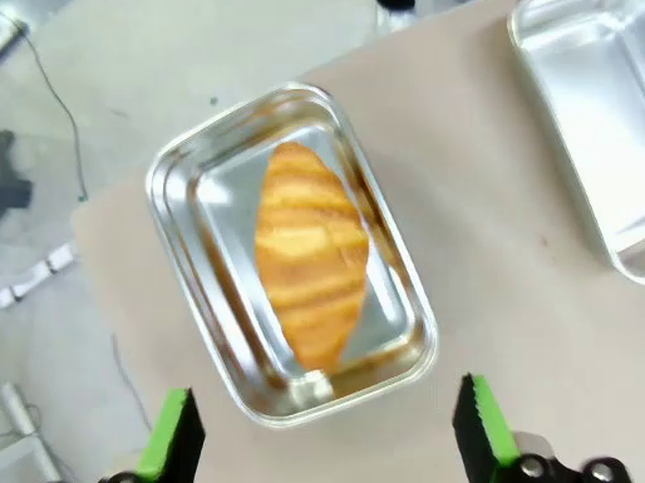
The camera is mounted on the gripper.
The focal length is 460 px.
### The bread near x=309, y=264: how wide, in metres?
0.067 m

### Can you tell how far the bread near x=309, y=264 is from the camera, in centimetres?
25.9 cm

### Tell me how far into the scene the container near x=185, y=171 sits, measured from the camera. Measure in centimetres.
28.4 cm

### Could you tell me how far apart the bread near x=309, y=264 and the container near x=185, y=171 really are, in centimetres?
10.3 cm

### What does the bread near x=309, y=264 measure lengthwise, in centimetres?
12.4 cm

